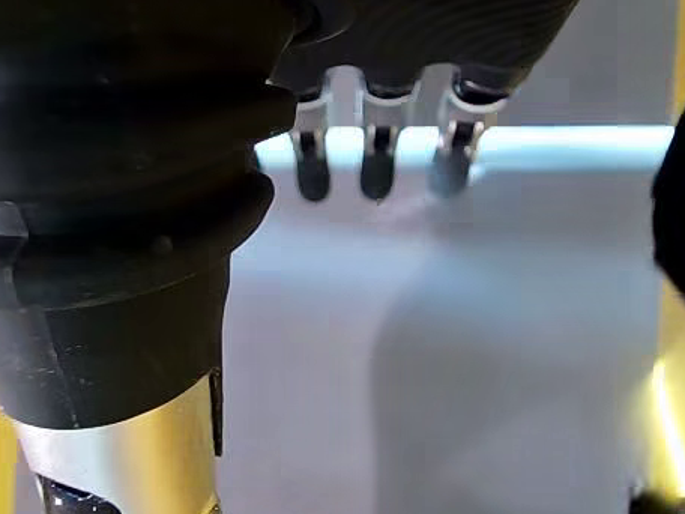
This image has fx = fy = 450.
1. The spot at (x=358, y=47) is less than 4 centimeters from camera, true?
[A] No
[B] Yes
A
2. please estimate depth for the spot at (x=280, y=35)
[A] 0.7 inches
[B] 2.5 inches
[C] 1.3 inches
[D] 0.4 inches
B
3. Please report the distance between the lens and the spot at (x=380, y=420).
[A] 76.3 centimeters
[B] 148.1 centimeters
A
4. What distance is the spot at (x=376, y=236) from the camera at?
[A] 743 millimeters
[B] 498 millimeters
A
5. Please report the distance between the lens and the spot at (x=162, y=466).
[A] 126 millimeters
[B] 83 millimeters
B
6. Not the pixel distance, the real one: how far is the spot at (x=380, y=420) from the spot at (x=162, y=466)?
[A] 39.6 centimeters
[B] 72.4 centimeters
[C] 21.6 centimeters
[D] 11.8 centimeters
B
